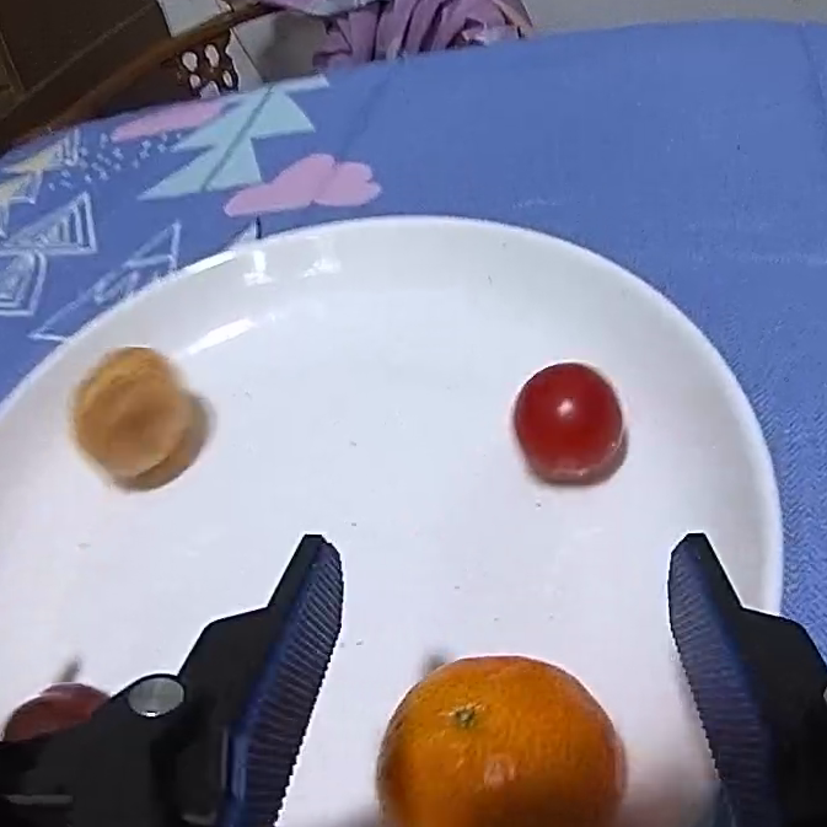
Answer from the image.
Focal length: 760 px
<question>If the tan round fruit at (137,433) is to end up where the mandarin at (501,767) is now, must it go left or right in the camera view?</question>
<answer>Right.</answer>
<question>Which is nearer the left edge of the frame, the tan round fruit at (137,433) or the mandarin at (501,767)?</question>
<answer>The tan round fruit.</answer>
